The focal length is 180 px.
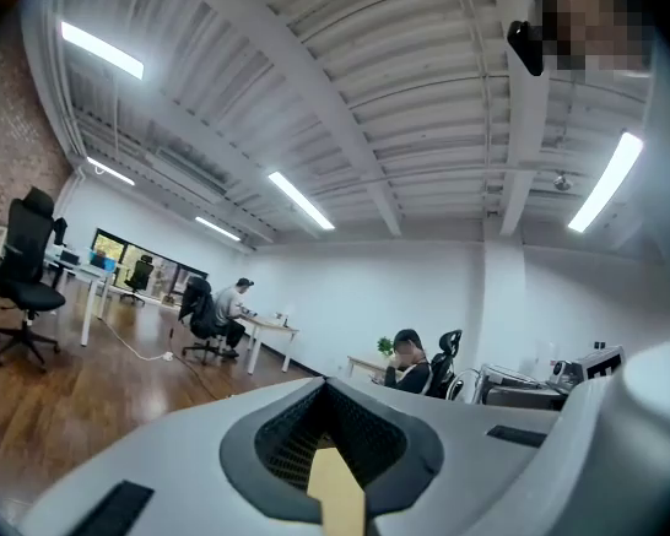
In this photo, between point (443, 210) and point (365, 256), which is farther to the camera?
point (365, 256)

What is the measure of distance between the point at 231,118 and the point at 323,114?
1.301 metres

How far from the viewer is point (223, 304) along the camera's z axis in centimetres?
234.6

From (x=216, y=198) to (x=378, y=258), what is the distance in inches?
125.15

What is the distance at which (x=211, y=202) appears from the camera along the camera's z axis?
330.3 cm

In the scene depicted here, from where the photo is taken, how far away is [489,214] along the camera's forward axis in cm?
224.8

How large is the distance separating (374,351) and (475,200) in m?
2.587

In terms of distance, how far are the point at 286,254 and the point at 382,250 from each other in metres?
2.413

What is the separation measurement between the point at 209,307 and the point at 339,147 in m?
2.446

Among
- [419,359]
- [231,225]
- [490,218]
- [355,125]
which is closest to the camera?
[419,359]

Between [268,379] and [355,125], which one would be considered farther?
[268,379]

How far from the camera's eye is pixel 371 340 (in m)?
2.732

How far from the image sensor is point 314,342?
10.573ft

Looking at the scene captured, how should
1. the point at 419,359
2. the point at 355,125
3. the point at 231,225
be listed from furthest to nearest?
the point at 231,225 > the point at 355,125 > the point at 419,359

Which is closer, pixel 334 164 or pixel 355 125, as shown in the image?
pixel 355 125

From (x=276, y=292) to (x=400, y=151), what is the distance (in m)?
3.673

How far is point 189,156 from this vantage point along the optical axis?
2.451 meters

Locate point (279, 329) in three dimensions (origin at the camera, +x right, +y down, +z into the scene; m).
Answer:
(-0.814, 0.894, 2.552)

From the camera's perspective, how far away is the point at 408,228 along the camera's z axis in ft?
9.705

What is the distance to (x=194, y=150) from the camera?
2.309 m

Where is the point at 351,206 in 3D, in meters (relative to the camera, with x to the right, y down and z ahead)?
(0.286, -1.053, 3.125)

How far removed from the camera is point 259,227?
455.3 centimetres

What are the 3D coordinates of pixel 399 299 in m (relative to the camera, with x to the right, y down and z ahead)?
(0.987, 0.480, 2.744)
